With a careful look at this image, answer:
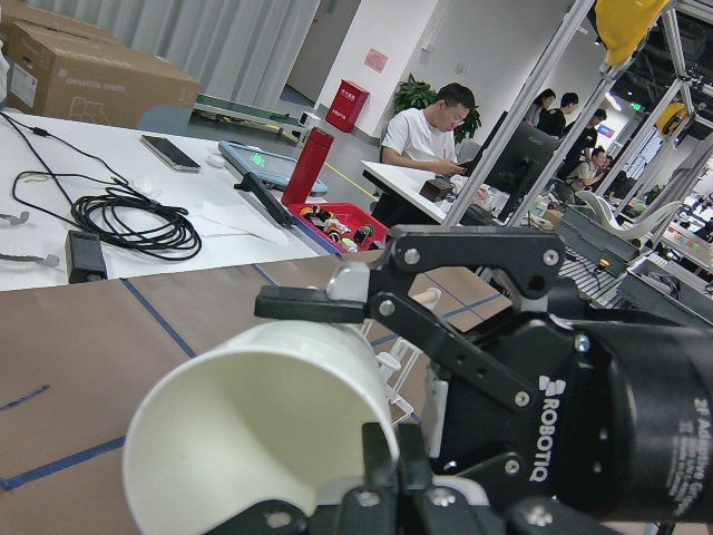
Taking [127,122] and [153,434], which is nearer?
[153,434]

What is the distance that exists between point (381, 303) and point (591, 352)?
0.258 feet

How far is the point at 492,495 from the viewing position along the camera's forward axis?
0.600ft

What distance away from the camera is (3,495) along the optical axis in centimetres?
39.8

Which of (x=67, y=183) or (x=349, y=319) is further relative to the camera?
(x=67, y=183)

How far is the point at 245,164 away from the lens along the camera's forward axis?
1.414m

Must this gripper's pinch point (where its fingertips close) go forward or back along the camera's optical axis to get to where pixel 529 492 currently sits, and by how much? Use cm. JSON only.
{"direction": "forward", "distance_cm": 2.7}

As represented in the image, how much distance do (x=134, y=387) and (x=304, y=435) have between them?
1.312 ft

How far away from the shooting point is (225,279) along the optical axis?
2.652 ft

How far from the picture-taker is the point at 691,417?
0.166m

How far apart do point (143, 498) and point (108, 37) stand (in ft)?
11.720

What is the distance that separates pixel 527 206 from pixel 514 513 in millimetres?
1912

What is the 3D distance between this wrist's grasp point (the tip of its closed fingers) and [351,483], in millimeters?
41

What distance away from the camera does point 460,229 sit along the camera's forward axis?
0.603ft

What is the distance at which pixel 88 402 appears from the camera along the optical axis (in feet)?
1.657

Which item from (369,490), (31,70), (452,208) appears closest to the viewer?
(369,490)

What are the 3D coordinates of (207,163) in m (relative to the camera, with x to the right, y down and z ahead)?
(-0.406, -0.285, 1.385)

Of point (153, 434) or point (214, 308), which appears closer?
point (153, 434)

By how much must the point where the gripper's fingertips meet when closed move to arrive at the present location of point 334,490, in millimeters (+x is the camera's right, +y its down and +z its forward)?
(-21, 24, 30)

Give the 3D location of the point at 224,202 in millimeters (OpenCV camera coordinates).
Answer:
(-320, -160, 1229)

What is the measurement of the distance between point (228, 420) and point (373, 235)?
1.245m

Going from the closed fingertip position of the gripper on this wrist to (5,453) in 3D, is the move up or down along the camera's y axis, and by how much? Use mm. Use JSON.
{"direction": "down", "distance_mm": 94}

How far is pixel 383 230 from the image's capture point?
1.480 m

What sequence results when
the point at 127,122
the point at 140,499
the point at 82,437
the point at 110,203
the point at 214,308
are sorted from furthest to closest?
the point at 127,122 → the point at 110,203 → the point at 214,308 → the point at 82,437 → the point at 140,499

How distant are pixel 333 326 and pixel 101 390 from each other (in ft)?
1.418

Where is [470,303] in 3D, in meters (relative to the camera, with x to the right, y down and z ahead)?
(0.259, 0.079, 1.202)

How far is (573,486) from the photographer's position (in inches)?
7.18
